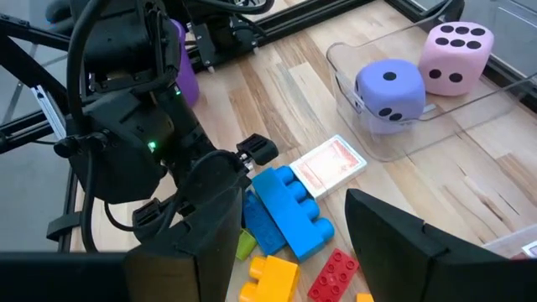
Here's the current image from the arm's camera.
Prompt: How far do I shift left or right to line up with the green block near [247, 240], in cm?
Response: Looks like 3.9 cm left.

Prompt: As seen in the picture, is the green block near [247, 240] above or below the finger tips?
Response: In the picture, the green block near [247, 240] is below the finger tips.

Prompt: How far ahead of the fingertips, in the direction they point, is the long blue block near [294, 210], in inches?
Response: 8.2 in along the approach axis.

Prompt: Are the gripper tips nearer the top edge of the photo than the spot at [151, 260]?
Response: Yes.

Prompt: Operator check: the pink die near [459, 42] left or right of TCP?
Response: Right for the pink die near [459, 42].

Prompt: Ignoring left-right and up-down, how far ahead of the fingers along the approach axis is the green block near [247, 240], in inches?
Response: Roughly 7.7 in ahead of the tips.

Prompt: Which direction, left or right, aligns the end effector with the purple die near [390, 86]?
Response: For the purple die near [390, 86], it's right.

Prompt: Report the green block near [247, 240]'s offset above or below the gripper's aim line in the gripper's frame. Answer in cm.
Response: In the gripper's frame, the vertical correction needed to align with the green block near [247, 240] is 17.7 cm down.

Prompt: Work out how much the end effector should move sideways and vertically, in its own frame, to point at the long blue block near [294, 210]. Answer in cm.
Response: Move the gripper 2.2 cm right and 13.9 cm down.

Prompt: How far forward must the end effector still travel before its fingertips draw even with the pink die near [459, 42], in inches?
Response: 12.3 in or so.

